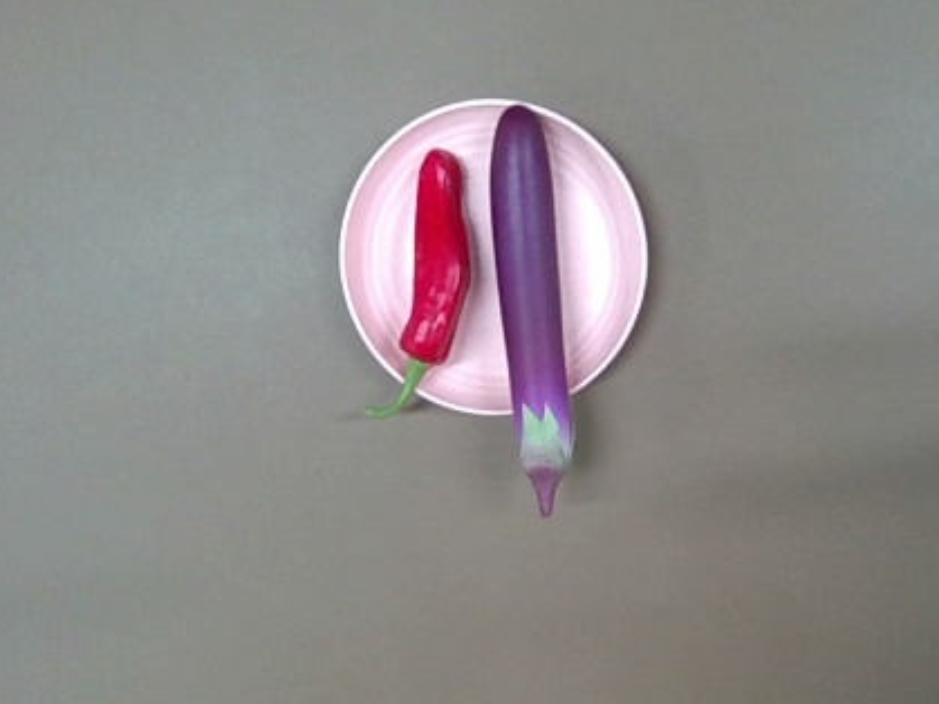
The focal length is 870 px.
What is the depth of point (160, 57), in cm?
55.9
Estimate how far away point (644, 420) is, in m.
0.600
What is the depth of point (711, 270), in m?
0.577
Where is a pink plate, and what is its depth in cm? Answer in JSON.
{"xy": [599, 216], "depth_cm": 56.5}
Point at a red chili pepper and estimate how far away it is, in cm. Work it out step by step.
Pixel: (440, 227)
Edge pixels: (404, 407), (459, 164)
Size in pixels = sqrt((459 - 404)^2 + (407 - 164)^2) = 249 px
True size ≈ 15.8 cm
Depth = focal length * true size / size in pixels = 870 * 15.8 / 249 = 55.2 cm
